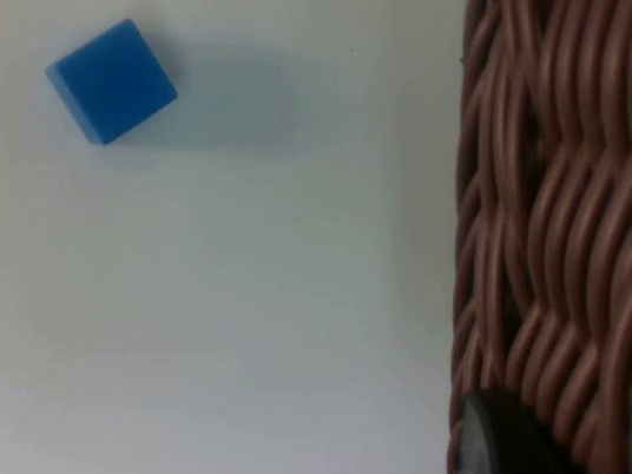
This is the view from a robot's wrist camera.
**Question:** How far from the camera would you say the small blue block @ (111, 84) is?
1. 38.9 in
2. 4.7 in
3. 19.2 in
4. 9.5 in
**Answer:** 4. 9.5 in

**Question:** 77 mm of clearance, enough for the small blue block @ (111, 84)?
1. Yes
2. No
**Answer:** 1. Yes

